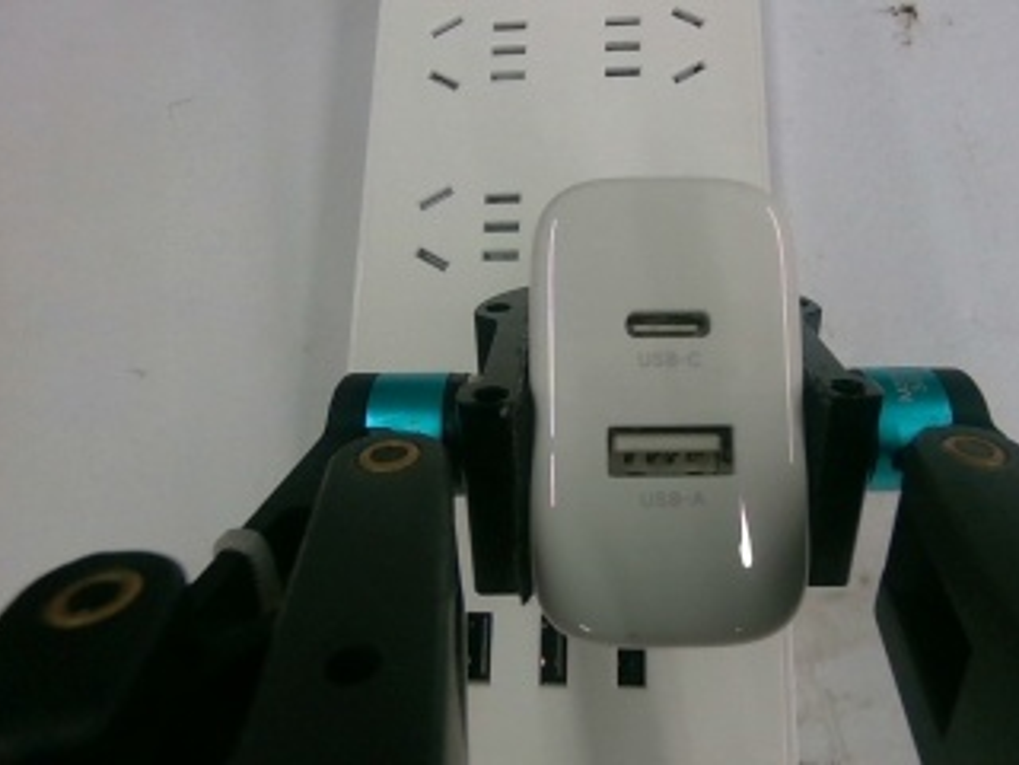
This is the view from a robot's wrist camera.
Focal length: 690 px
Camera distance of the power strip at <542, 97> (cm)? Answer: Approximately 15.1 centimeters
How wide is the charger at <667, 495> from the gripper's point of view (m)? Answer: Approximately 0.034 meters
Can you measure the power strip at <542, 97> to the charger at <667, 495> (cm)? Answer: Approximately 10.1 centimeters
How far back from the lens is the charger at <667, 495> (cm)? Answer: Approximately 8.7 centimeters
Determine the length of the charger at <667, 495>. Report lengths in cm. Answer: Approximately 6.1 centimeters
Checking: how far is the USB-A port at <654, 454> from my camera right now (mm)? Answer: Approximately 88 millimeters
